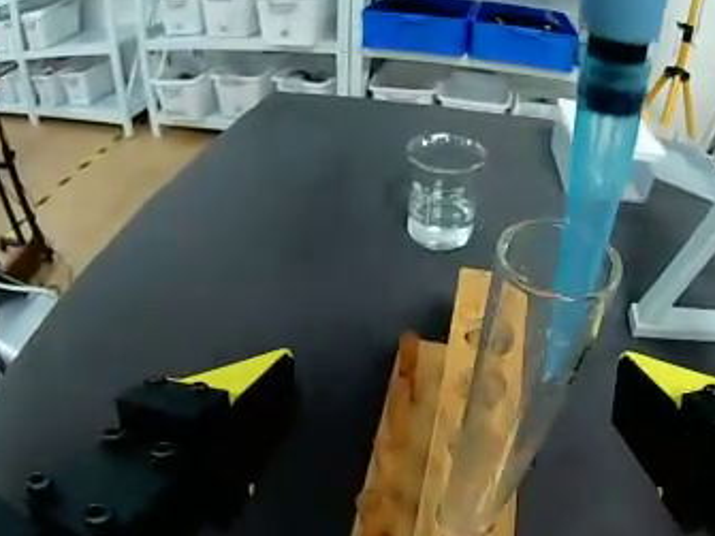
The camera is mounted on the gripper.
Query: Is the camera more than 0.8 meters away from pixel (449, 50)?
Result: yes
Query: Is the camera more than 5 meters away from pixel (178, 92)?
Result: no
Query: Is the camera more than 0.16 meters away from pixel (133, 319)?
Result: yes
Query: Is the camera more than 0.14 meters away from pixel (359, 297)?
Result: yes
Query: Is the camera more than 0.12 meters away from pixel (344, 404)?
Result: yes
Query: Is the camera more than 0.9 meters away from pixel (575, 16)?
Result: yes
